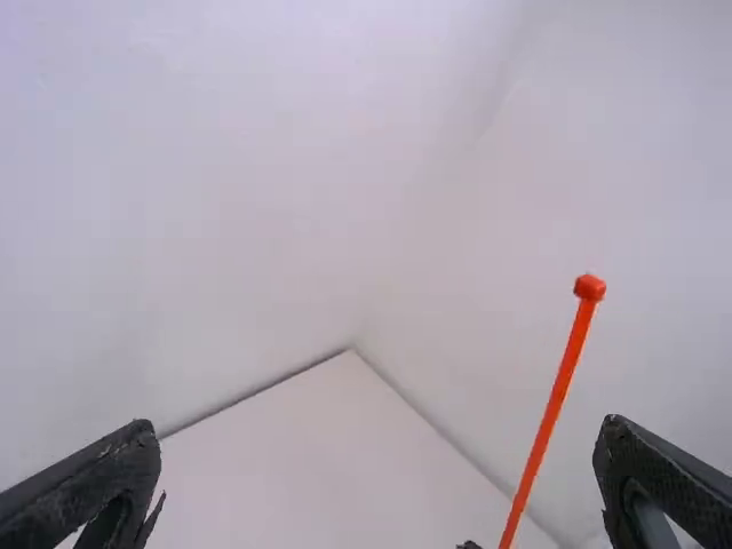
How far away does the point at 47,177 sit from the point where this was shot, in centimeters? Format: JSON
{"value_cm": 33.1}
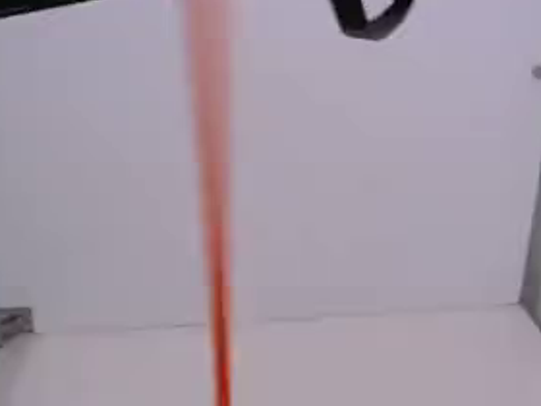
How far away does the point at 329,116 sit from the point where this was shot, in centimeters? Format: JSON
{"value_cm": 86.0}
